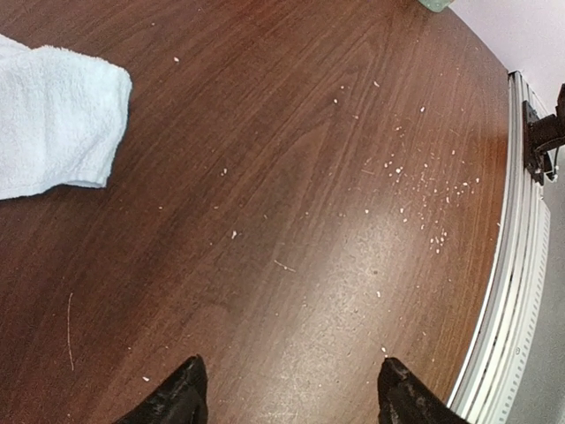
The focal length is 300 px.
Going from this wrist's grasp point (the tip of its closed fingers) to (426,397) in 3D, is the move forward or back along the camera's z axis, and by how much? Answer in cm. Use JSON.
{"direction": "back", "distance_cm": 3.0}

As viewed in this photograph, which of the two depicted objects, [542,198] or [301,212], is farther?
[542,198]

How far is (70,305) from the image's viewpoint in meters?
0.16

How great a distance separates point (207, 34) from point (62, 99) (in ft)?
0.49

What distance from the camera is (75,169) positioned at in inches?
5.81

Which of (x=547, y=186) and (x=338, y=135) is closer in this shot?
(x=338, y=135)

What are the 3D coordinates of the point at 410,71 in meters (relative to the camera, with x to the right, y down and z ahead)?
(0.153, -0.190, 0.324)

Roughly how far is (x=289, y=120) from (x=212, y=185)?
0.09 metres

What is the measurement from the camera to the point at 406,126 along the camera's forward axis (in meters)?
0.29

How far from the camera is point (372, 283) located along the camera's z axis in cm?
24.2

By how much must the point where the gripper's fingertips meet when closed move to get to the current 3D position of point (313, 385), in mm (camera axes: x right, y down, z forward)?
(17, 75, 114)

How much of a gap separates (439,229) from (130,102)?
0.31 meters

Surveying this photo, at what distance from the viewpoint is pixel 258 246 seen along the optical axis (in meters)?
0.21

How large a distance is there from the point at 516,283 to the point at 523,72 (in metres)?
0.53

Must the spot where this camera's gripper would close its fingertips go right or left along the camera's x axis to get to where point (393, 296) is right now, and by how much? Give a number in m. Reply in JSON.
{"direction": "right", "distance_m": 0.090}

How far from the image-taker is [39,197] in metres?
0.16

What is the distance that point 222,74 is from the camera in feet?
0.75

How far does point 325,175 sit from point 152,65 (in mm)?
177

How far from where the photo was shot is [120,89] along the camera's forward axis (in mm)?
164

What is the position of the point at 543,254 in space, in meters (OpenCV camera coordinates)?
(0.426, 0.057, 0.372)

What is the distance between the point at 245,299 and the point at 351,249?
0.10m

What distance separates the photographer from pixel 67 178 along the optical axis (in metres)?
0.15

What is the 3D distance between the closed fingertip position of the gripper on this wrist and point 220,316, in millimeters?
114

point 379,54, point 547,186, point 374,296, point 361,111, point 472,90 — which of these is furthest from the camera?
point 547,186

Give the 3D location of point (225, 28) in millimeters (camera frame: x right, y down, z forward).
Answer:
(-62, -185, 241)

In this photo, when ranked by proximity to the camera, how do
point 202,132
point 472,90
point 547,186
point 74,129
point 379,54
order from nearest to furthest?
point 74,129, point 202,132, point 379,54, point 472,90, point 547,186
